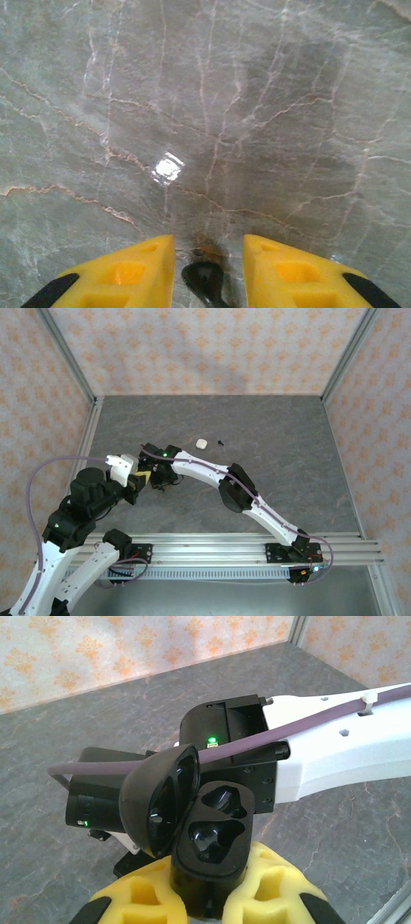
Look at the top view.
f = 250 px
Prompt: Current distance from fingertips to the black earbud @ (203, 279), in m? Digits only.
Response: 0.011

